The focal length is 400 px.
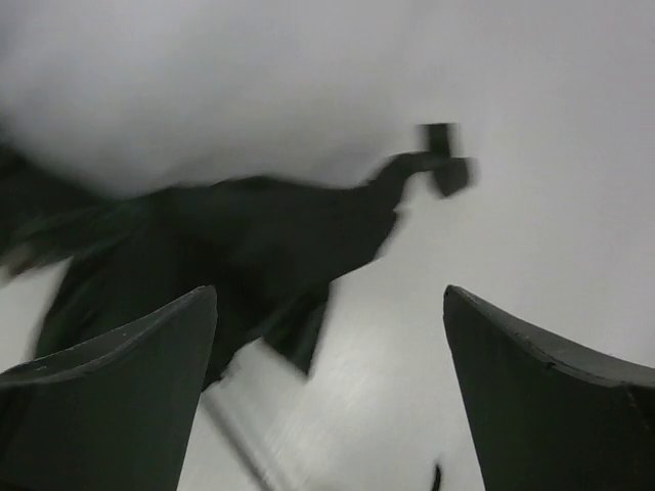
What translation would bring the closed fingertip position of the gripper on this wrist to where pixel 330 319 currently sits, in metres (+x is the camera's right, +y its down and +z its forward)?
(-0.001, 0.041, 0.177)

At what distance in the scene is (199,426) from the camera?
31.4 centimetres

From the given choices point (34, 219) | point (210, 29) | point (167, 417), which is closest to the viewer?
point (167, 417)

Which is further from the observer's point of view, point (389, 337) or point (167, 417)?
point (389, 337)

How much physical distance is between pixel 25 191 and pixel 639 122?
1.599 ft

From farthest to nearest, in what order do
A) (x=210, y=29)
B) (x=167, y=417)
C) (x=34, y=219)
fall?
(x=210, y=29) → (x=34, y=219) → (x=167, y=417)

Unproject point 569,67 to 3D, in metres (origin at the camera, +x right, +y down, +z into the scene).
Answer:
(0.213, -0.163, 0.355)

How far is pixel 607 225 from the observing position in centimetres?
35.7

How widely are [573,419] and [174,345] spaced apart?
0.094 meters

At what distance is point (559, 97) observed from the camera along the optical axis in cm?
35.3

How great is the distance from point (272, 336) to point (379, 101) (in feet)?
0.682

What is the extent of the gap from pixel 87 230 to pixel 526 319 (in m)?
0.348

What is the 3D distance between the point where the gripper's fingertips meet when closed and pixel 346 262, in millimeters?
101

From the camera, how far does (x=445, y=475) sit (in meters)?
0.337

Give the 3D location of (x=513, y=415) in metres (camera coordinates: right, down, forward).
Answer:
(0.042, 0.038, 0.091)

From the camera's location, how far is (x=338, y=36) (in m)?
0.330

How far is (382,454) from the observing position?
33.1 centimetres

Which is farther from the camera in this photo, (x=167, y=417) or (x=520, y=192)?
(x=520, y=192)

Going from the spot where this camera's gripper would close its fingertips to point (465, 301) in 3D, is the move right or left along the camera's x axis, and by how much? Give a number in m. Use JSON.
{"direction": "right", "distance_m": 0.042}

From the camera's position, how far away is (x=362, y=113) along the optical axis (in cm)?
33.2

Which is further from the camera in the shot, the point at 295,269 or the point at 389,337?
the point at 389,337

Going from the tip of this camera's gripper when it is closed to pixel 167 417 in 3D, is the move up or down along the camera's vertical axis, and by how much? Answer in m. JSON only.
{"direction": "down", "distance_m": 0.028}

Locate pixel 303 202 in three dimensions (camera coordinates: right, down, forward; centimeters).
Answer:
(-1.8, -3.0, 25.6)

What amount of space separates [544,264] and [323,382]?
8.54 inches

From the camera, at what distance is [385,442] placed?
1.087ft

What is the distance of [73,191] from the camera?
0.843 ft
